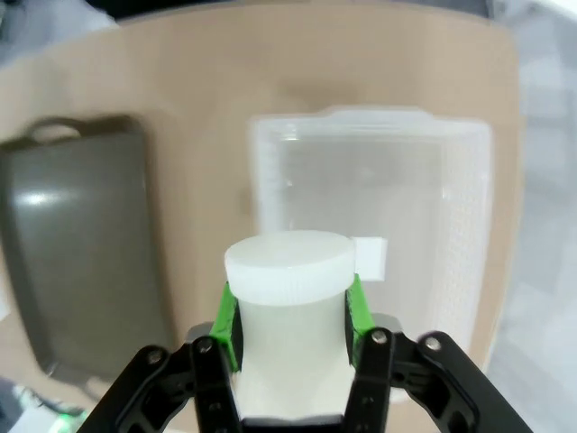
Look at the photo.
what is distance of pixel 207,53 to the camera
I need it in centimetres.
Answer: 31.1 centimetres
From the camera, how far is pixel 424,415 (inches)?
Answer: 16.6 inches
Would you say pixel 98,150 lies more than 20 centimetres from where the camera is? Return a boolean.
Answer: True
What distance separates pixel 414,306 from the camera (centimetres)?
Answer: 37.4 centimetres
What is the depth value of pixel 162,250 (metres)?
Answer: 0.367 metres
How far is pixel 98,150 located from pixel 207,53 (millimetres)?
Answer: 170 millimetres
